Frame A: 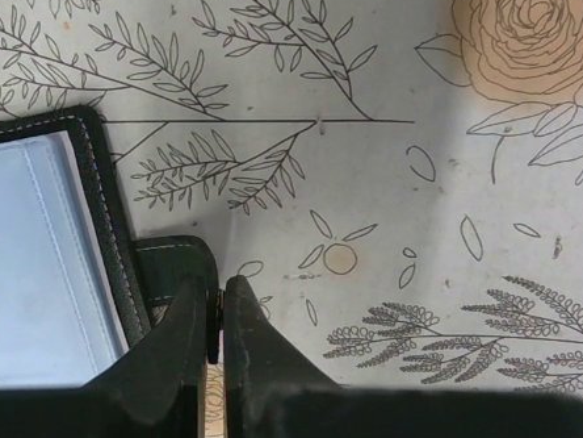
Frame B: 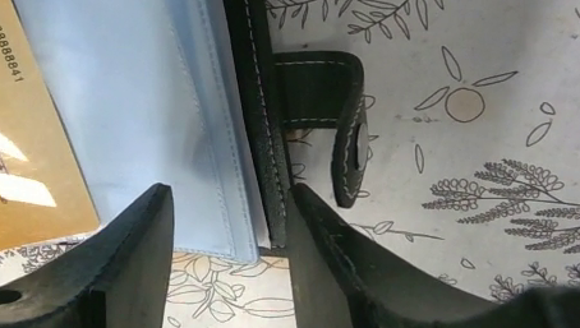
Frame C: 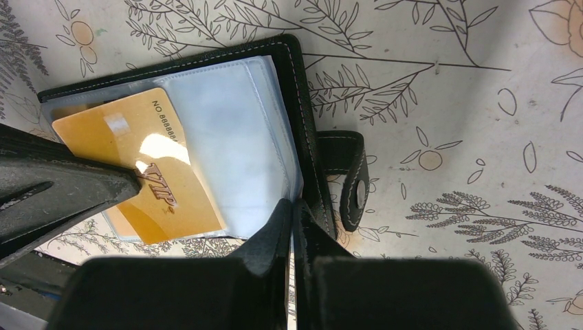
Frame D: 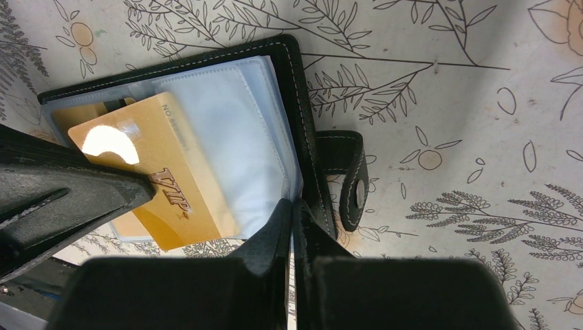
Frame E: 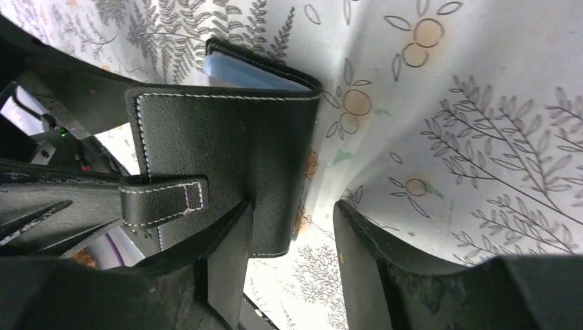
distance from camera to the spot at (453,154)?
about 109 millimeters

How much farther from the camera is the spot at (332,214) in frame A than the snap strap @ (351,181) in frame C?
36 millimeters

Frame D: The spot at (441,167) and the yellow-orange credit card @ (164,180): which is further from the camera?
the yellow-orange credit card @ (164,180)

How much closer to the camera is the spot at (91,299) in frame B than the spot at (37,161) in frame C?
60 millimeters

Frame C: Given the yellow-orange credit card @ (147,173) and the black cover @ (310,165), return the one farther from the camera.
the yellow-orange credit card

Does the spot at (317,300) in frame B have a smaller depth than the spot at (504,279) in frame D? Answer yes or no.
yes

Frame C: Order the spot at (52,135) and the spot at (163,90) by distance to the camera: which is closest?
the spot at (163,90)

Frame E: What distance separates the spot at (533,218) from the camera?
about 100 millimeters

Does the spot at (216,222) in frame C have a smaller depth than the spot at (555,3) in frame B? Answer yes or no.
no

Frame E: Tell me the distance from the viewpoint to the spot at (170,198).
about 133 millimeters

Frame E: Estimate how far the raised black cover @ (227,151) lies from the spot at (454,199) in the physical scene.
about 95 millimeters

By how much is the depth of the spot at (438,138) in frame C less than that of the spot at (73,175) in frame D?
20 millimeters

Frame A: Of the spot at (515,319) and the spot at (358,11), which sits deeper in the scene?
the spot at (515,319)

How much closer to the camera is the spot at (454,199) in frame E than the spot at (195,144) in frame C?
31 millimeters

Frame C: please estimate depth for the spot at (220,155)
about 145 millimeters

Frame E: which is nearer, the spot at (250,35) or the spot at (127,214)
the spot at (127,214)

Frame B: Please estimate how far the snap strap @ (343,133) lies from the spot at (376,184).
about 23 millimeters

